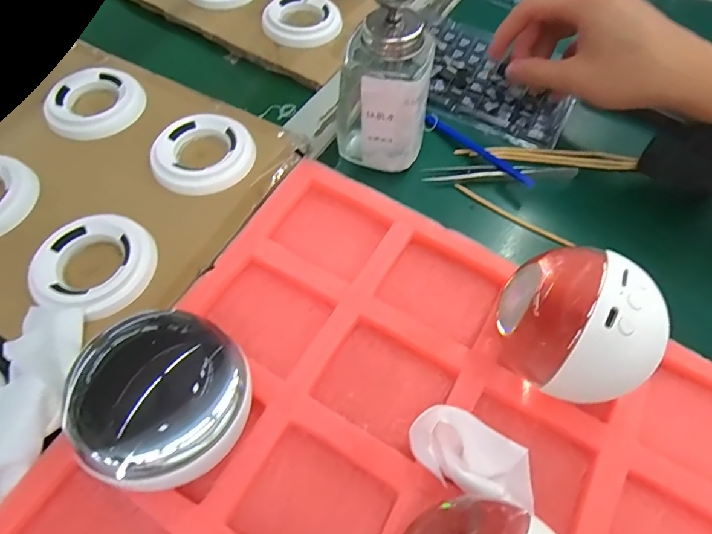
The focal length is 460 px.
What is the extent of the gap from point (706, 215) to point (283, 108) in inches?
13.50

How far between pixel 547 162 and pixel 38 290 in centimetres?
36.2

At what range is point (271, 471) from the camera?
232 mm

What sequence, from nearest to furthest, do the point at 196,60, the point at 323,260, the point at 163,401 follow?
the point at 163,401, the point at 323,260, the point at 196,60

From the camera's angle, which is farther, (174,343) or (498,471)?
(498,471)

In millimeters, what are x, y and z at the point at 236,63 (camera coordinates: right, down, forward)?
(-110, -187, 422)

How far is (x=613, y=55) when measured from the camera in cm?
30.3

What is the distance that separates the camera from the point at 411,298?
277mm

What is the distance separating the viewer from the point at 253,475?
22.9 centimetres

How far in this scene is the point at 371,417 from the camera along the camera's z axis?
24.6 centimetres

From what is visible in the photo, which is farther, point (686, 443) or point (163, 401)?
point (686, 443)

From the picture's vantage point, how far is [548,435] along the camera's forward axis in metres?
0.25

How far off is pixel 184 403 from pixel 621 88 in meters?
0.33

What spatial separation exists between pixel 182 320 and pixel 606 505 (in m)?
0.22

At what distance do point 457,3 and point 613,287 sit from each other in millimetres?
382

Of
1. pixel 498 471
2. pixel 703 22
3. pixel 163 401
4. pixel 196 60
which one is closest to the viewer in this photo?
pixel 163 401

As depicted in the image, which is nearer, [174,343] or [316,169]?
[174,343]

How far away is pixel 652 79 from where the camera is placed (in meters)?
0.30

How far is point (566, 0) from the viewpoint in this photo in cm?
31.0

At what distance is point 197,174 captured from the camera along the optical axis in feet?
1.03

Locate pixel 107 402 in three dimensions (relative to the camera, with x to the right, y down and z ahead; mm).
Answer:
(-101, 55, 188)

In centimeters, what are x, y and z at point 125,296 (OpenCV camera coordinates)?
(-13.6, 1.8, 27.2)

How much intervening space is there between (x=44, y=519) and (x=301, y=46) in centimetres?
38.7
